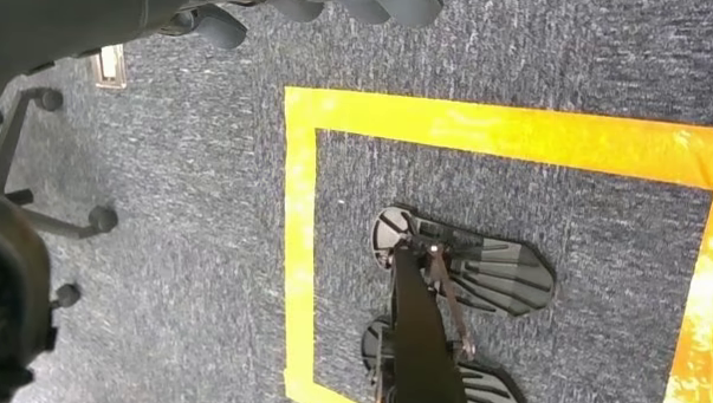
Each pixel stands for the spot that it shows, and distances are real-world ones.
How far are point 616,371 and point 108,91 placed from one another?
964mm

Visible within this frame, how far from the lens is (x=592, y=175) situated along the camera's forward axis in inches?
22.41

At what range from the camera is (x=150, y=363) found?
115.1cm

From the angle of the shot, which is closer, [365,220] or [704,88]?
[704,88]

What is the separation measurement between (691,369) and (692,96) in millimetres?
287

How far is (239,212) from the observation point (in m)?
0.867

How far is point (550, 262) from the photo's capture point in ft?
2.025

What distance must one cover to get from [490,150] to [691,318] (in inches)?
10.36

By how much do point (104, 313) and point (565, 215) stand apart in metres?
1.068

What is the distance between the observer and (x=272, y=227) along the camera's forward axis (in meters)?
0.836

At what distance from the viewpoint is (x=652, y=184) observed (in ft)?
1.789

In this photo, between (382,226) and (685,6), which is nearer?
(685,6)

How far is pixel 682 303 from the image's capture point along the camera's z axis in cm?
56.6

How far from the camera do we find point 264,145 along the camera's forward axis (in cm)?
79.5

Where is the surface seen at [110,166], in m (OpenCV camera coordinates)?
(-0.524, -0.075, 1.034)

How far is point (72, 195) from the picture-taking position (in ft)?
3.734

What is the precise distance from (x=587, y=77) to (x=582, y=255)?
0.645ft

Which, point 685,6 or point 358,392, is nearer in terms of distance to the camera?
point 685,6

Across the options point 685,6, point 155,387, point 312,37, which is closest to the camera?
point 685,6

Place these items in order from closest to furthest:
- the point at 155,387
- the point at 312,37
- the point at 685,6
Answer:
the point at 685,6, the point at 312,37, the point at 155,387

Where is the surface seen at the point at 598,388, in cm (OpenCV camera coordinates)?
(27.9, 21.6, 63.7)

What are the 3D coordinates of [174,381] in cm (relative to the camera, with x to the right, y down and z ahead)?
(-40.7, 40.0, 112.1)

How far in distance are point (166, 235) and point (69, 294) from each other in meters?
0.467
